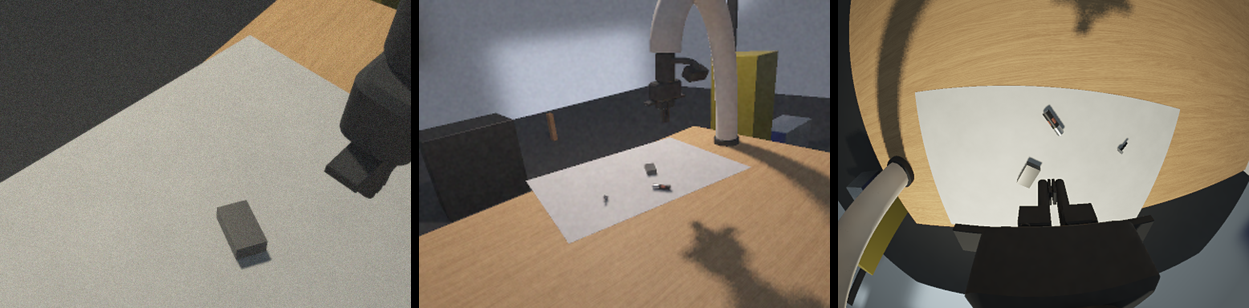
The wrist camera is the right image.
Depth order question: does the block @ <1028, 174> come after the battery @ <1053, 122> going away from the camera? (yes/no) Yes.
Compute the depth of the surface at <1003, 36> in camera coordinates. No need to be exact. About 23 centimeters.
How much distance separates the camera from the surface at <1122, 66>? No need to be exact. About 26 centimeters.
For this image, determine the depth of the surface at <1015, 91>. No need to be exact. About 28 centimeters.
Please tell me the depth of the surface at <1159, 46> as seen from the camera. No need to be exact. About 23 centimeters.
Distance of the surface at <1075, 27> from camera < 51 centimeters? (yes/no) Yes.
